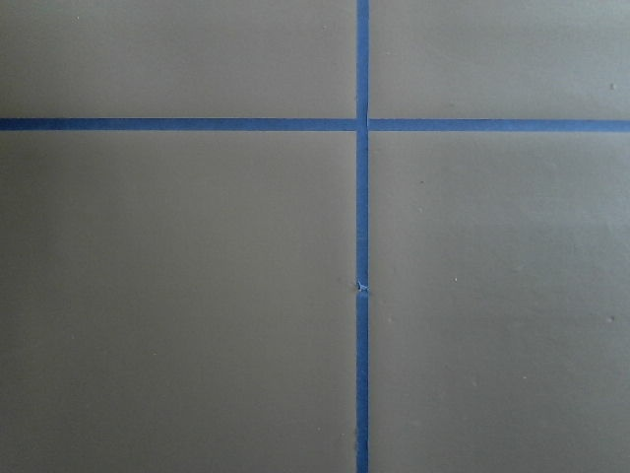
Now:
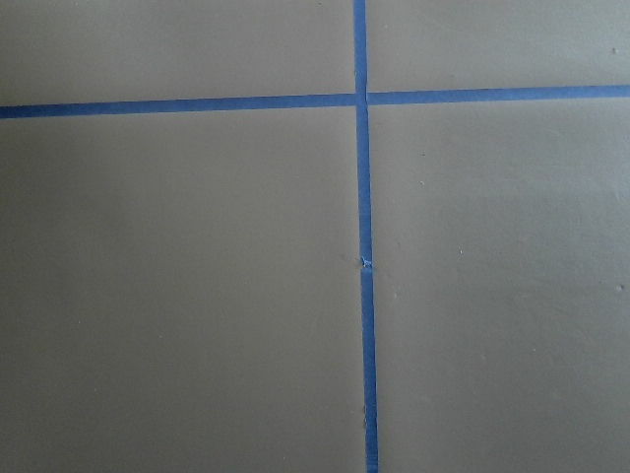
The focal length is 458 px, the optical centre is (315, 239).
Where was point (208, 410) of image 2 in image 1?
[199, 429]
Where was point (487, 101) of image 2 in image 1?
[487, 131]
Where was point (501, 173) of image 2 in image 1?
[498, 203]
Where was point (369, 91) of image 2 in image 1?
[370, 117]
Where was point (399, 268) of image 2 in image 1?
[394, 293]
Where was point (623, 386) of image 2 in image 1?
[610, 416]
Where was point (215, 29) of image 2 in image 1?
[218, 48]
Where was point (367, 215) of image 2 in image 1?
[364, 240]
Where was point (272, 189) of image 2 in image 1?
[270, 211]
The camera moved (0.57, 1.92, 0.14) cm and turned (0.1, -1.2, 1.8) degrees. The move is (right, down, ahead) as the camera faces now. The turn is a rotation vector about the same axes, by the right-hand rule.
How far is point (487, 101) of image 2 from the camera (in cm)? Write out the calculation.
Match in image 1: (487, 131)
Lens distortion: small
Corrected for the turn = (487, 131) rotated by (-0.1, 1.2, -1.8) degrees = (494, 125)
Parallax in y = 125 - 101 = 24 px
Pixels from centre = 125 - 239 = -114 px
Depth = (focal length * move down - pixels from centre * move ahead) / parallax = (458 * 1.92 - (-114) * 0.14) / 24 = (879.36 - (-15.96)) / 24 = 895.32 / 24 = 37.3 cm
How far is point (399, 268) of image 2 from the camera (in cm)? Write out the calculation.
Match in image 1: (394, 293)
Lens distortion: small
Corrected for the turn = (394, 293) rotated by (-0.1, 1.2, -1.8) degrees = (406, 291)
Parallax in y = 291 - 268 = 23 px
Pixels from centre = 291 - 239 = 52 px
Depth = (focal length * move down - pixels from centre * move ahead) / parallax = (458 * 1.92 - 52 * 0.14) / 23 = (879.36 - 7.28) / 23 = 872.08 / 23 = 37.9 cm
